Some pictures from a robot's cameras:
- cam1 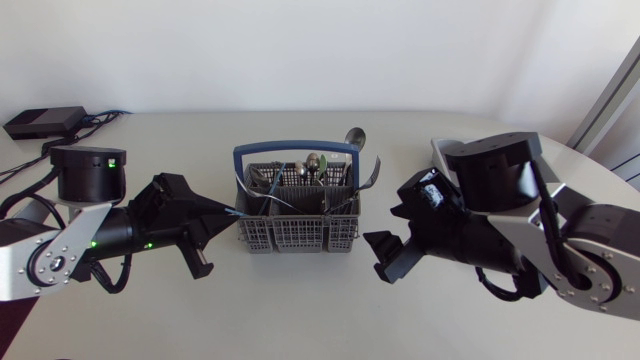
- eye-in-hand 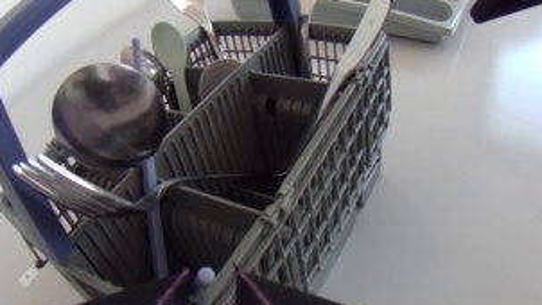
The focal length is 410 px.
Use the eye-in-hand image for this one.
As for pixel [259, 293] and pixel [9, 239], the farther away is pixel [9, 239].
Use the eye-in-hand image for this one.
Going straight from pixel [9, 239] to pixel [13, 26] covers 0.30 metres.
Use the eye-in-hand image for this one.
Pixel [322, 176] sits 0.19 metres from the camera.
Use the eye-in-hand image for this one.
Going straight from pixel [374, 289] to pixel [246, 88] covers 0.15 metres.
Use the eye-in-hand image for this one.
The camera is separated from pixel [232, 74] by 0.24 metres.
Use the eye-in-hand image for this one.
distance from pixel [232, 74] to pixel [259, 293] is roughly 0.17 metres
